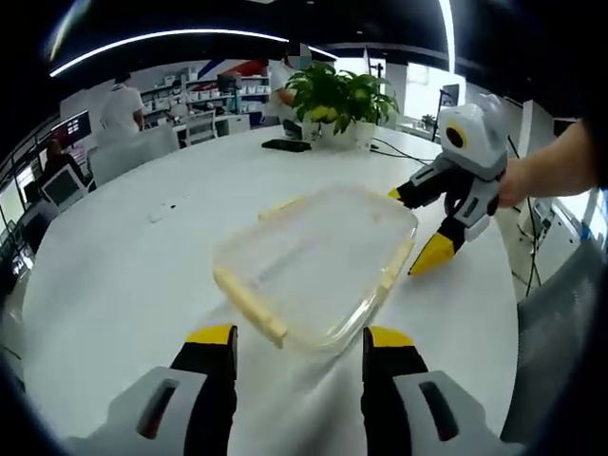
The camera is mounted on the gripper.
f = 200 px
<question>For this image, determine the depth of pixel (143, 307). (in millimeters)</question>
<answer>160 mm</answer>
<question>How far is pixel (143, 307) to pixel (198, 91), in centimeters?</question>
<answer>541.2 cm</answer>
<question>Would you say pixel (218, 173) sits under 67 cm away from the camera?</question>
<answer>Yep</answer>
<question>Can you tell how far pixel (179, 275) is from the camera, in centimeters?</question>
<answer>20.1 cm</answer>
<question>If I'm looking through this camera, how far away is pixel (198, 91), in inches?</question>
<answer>137.4 in</answer>
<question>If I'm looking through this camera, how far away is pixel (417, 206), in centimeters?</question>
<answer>21.4 cm</answer>
